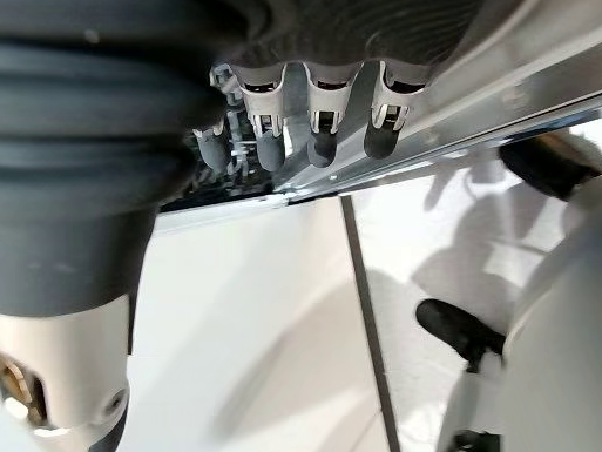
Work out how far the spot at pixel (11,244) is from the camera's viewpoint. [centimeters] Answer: 4
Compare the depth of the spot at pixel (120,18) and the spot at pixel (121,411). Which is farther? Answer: spot at pixel (121,411)
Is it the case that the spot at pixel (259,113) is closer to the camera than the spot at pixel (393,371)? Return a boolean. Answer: True
